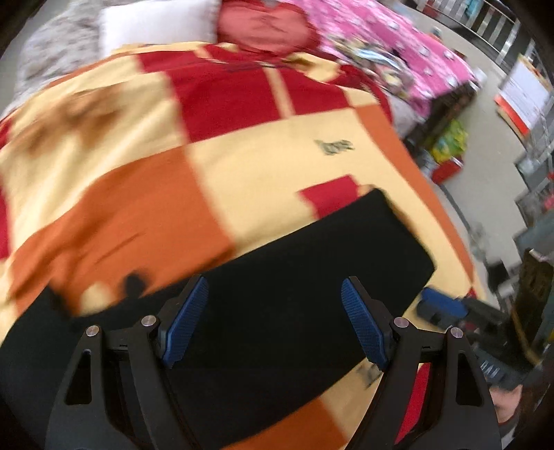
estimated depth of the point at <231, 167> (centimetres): 21
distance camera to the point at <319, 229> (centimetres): 17
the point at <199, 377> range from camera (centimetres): 11
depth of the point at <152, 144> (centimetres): 17
